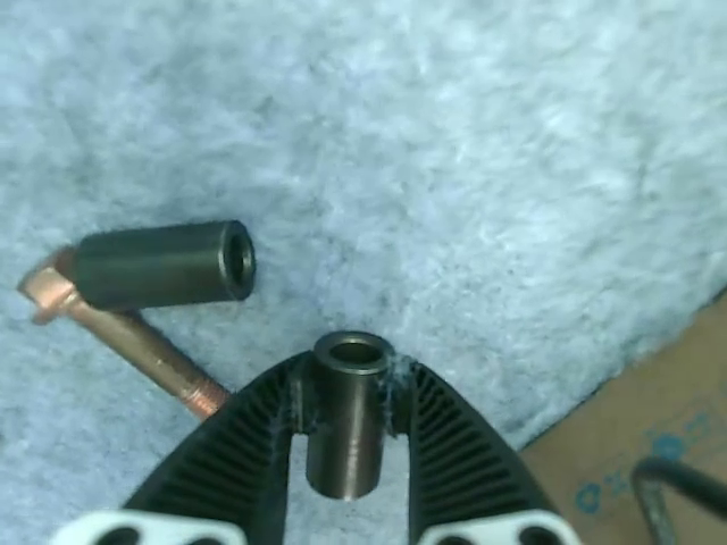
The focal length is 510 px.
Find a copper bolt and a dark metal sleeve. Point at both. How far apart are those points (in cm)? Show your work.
Copper bolt: at (49, 286), depth: about 11.1 cm
Dark metal sleeve: at (202, 261), depth: about 10.5 cm
Gap across the image: about 3.6 cm
Depth gap = 11.1 - 10.5 = 0.6 cm
Straight-line distance = sqrt(gap across the image^2 + depth gap^2) = sqrt(3.6^2 + 0.6^2) = 3.6 cm
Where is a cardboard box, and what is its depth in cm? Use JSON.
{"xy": [665, 408], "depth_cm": 11.6}
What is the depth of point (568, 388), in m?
0.139
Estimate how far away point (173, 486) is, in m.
0.082
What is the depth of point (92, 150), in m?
0.108
